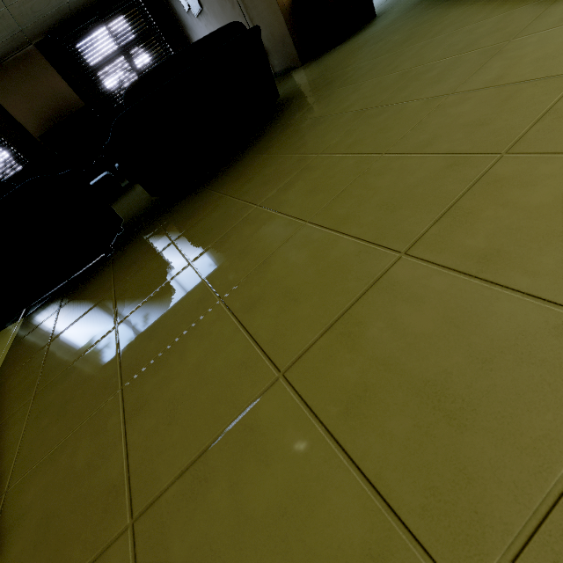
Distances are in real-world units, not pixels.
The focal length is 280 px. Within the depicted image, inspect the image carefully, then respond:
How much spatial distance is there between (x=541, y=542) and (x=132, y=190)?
18.1 feet

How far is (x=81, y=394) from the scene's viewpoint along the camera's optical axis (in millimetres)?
1192

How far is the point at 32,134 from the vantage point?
6.23 m

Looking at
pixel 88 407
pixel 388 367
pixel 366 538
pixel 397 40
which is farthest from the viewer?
pixel 397 40

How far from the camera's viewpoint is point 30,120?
613 centimetres

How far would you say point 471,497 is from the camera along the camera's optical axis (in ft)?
1.43

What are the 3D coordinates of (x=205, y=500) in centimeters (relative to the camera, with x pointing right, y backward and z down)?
(-17, -63, 49)

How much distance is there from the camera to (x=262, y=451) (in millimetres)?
646

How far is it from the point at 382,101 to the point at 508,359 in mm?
1812

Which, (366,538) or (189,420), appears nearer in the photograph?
(366,538)

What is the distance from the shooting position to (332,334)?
30.3 inches

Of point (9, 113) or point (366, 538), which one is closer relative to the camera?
point (366, 538)

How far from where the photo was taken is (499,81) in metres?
1.25

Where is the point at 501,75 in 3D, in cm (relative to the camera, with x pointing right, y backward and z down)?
(100, -127, -93)

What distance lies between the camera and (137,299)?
157cm

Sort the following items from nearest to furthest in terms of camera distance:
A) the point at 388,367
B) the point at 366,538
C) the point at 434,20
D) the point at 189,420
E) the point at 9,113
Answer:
the point at 366,538
the point at 388,367
the point at 189,420
the point at 434,20
the point at 9,113

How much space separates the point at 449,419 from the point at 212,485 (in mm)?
533

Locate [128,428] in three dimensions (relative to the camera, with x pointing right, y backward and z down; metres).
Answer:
(-0.49, -0.91, 0.48)

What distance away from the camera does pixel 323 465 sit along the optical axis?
566 millimetres

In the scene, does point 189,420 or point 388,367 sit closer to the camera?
point 388,367

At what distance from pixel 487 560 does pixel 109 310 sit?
1.83m

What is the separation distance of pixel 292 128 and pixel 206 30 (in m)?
5.97

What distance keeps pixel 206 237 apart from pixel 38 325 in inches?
63.6
